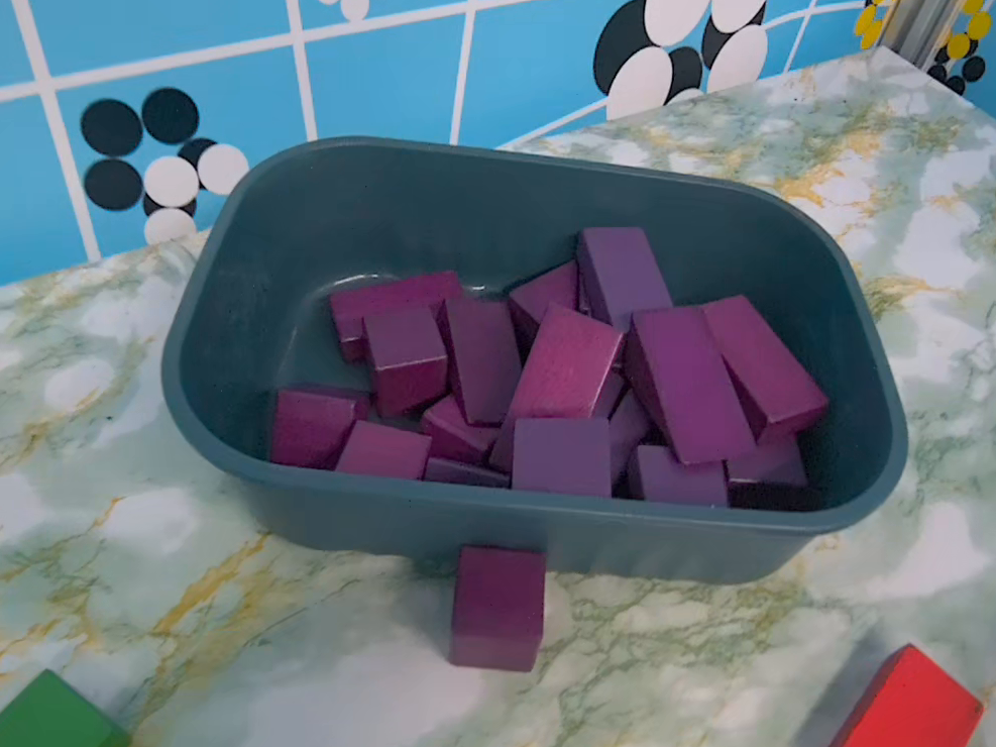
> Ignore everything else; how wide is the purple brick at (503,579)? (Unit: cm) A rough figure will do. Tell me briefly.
3 centimeters or so.
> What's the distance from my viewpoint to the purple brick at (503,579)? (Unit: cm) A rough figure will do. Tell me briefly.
22 centimeters from the camera.
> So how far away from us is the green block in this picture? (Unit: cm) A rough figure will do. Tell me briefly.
Roughly 20 centimeters.
